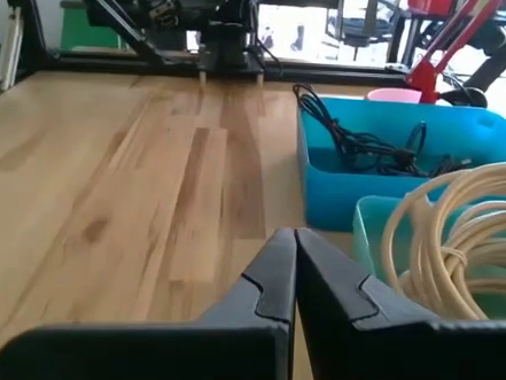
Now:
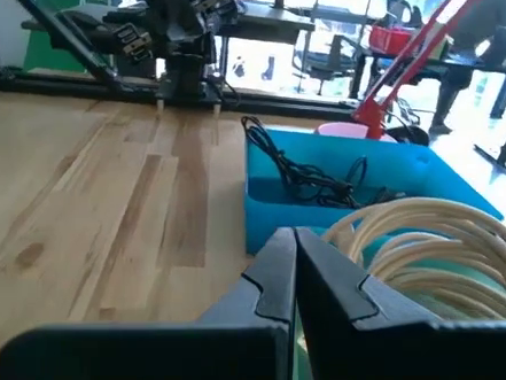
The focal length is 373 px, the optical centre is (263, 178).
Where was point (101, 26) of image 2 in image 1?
[136, 0]
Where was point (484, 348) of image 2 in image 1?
on the gripper
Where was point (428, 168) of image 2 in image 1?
[493, 132]
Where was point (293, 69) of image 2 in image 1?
[325, 37]
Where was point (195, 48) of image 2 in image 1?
[233, 17]
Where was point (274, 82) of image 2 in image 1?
[304, 52]
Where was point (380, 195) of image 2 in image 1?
[444, 163]
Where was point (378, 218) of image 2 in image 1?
[463, 185]
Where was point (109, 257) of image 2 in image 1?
[171, 231]
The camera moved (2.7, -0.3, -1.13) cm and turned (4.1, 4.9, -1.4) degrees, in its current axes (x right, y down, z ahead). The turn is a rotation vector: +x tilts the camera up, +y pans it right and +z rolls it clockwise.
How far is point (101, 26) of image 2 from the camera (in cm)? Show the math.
In image 1: (136, 0)
Lens distortion: small
Without the rotation = (136, 0) rotated by (-4.1, -4.9, 1.4) degrees = (108, 23)
Parallax in x = 108 - 101 = 7 px, too small to triangulate
Depth by eye ≈ 100.0 cm
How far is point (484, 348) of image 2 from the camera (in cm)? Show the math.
In image 1: it moves with the camera, so can't triangulate
Depth by eye ≈ 3.5 cm
